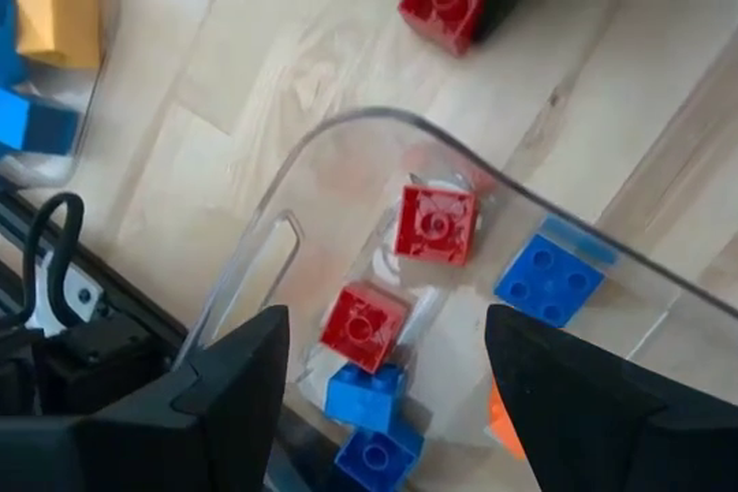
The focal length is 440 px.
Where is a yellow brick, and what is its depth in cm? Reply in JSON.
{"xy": [58, 22], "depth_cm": 24.5}
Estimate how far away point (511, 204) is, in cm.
20.8
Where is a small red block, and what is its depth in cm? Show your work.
Position in the image: (368, 316)
Opposite edges: (333, 308), (394, 342)
Apparent size = √((394 − 333)² + (342 − 308)²) = 70 px
Actual size ≈ 3.3 cm
Distance = focal length × actual size ÷ apparent size = 440 × 3.3 ÷ 70 = 20.7 cm
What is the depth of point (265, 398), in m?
0.088
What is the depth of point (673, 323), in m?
0.190
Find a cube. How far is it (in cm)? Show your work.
Position in the image: (550, 280)
Opposite edges: (515, 261), (581, 305)
Apparent size = √((581 − 515)² + (305 − 261)²) = 79 px
Actual size ≈ 3.1 cm
Distance = focal length × actual size ÷ apparent size = 440 × 3.1 ÷ 79 = 17.3 cm
